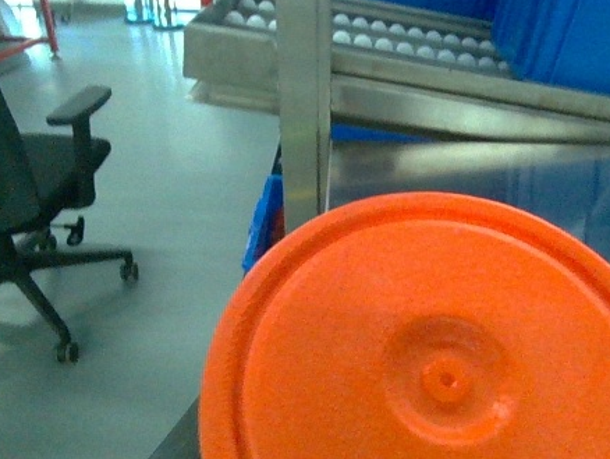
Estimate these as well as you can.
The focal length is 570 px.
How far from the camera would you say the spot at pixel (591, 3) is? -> 71.9 centimeters.
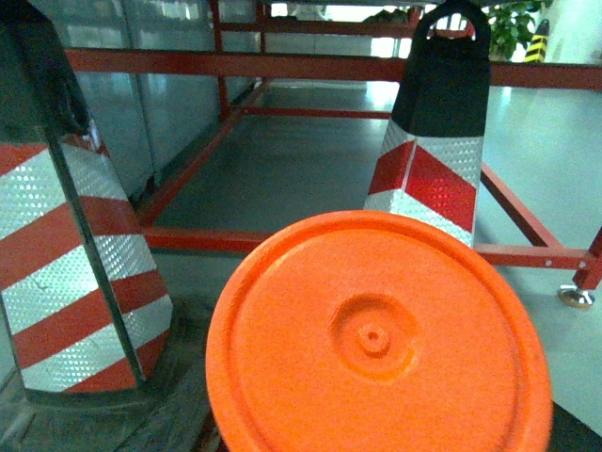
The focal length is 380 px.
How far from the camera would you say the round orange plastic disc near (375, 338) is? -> 6.3 centimeters.
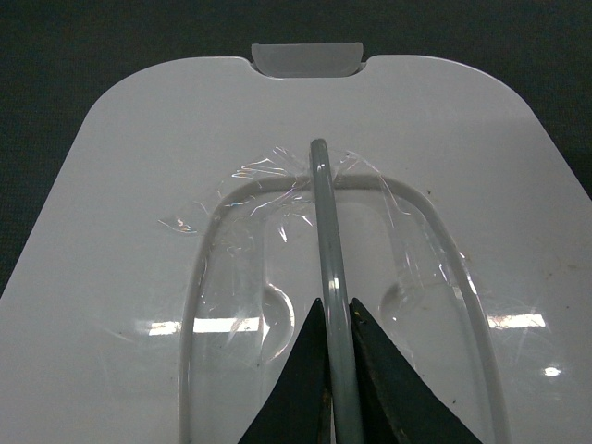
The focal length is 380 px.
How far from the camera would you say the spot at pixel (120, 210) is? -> 14.4 centimeters.
